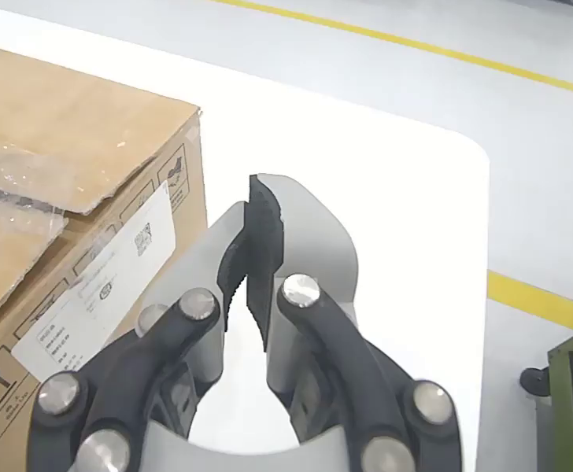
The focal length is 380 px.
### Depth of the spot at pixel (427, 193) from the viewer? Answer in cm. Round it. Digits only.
46

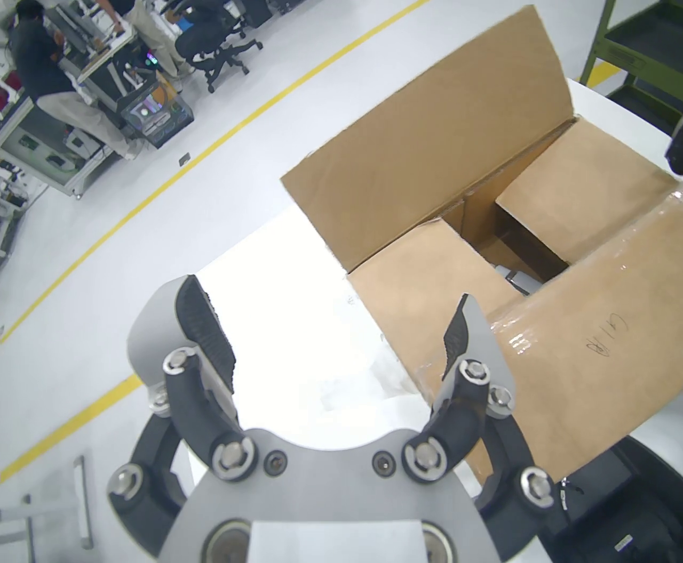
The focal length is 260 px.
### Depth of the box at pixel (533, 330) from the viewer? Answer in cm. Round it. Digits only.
20

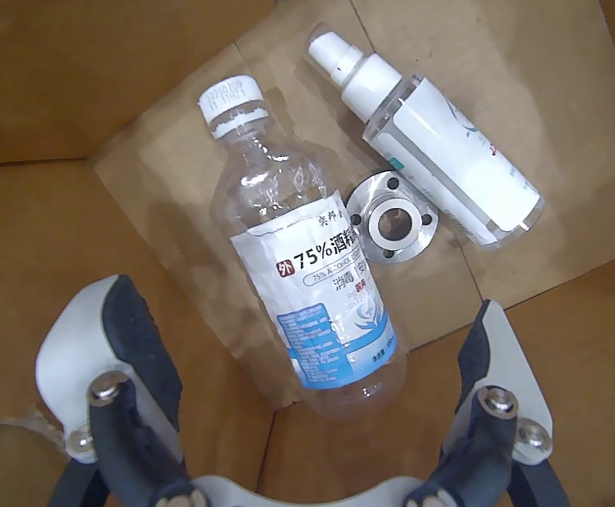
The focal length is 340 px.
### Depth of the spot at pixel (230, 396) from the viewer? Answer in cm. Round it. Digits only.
22

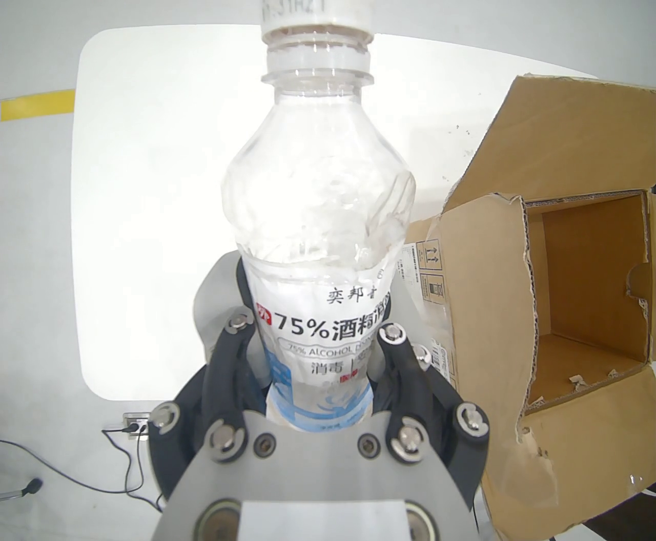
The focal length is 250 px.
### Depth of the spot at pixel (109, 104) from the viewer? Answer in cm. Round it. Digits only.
35

